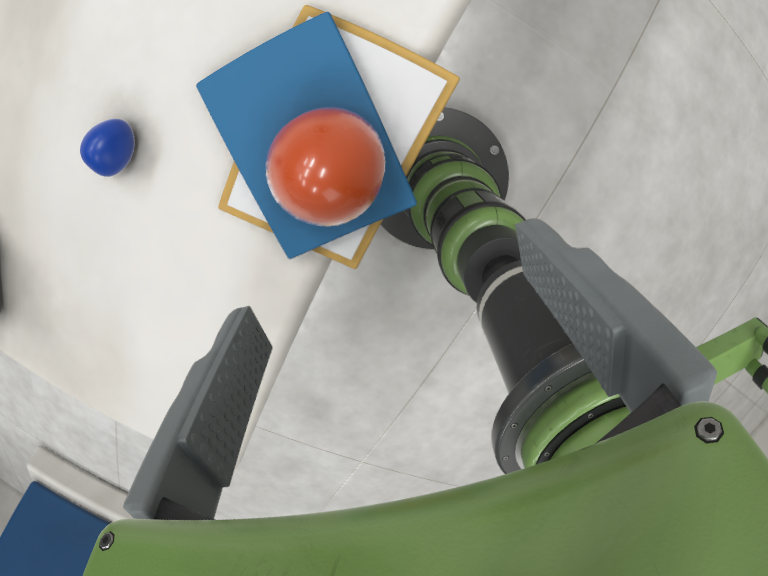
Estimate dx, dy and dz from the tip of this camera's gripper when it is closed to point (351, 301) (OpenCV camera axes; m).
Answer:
(-0.108, 0.044, 1.147)

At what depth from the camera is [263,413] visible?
153.8 cm

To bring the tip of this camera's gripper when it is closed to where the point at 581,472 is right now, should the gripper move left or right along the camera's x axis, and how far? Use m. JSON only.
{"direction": "right", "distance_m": 0.023}

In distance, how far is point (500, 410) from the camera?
10.86 inches

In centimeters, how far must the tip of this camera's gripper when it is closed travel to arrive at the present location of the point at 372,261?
108.5

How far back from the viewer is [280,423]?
1.57m

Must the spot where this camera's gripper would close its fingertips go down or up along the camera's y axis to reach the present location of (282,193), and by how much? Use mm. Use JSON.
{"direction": "up", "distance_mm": 73}

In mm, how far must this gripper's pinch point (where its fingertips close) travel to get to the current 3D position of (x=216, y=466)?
86

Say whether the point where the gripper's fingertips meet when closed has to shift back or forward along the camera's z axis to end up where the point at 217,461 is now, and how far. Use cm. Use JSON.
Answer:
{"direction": "back", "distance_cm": 5.0}

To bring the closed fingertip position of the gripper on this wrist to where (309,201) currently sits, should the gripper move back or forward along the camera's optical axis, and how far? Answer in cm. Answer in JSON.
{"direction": "forward", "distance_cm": 13.0}

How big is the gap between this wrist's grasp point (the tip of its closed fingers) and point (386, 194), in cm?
22.7

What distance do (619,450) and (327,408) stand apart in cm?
157.7

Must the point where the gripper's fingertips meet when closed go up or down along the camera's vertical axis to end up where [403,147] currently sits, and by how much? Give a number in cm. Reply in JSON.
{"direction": "up", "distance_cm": 13.1}

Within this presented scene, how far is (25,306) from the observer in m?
0.43

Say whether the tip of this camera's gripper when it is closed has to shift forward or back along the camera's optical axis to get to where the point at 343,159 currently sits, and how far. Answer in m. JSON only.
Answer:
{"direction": "forward", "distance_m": 0.120}

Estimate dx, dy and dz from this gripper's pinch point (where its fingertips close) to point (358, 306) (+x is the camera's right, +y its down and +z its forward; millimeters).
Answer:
(-86, 61, 1156)

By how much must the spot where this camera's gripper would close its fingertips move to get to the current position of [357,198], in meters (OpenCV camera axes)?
(-0.021, -0.069, 0.144)

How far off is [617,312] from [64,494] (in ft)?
9.76

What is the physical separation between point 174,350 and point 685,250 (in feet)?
5.48

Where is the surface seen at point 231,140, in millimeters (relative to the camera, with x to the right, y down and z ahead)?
(-142, -137, 327)
